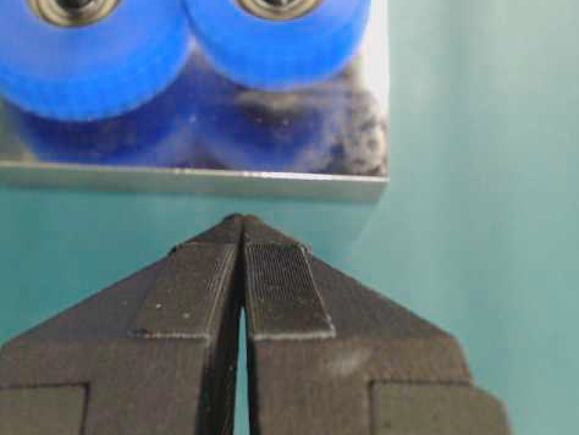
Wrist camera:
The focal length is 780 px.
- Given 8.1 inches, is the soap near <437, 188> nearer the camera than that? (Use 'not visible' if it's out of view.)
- not visible
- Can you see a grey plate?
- Yes
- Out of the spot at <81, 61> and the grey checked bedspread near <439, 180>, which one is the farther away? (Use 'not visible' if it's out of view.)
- not visible
